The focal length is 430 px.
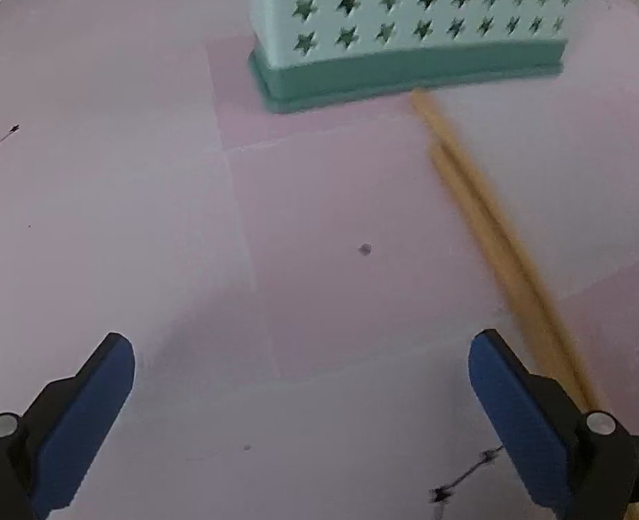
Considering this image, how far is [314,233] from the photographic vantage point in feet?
0.49

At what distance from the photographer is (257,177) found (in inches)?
6.43

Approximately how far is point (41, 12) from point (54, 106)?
0.17m

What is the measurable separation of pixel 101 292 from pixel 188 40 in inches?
6.47

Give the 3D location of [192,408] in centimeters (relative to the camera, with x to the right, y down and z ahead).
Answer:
(-3.6, 4.4, 11.7)

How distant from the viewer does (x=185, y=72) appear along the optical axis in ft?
0.66

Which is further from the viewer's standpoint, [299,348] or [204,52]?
[204,52]

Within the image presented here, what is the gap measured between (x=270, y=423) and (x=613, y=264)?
0.470 feet

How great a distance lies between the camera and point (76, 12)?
0.25 m

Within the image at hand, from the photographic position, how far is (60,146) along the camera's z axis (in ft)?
0.56

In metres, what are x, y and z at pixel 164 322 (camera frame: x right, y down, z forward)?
(-0.049, 0.021, 0.130)

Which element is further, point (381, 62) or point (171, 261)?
point (381, 62)

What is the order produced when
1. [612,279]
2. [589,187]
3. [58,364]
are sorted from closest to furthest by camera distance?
1. [58,364]
2. [612,279]
3. [589,187]

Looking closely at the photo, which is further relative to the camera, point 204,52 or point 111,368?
point 204,52

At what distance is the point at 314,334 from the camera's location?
0.429 feet

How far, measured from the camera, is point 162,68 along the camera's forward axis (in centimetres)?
20.4

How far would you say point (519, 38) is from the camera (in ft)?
0.61

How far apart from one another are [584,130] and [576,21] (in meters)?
0.16

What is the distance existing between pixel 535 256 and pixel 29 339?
18.5 cm

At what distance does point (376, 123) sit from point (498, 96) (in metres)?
0.07

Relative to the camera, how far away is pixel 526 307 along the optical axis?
134mm

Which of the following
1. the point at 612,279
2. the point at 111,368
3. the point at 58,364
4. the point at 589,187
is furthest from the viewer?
the point at 589,187

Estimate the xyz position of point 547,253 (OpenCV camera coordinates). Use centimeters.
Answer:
(8.8, -0.1, 14.8)
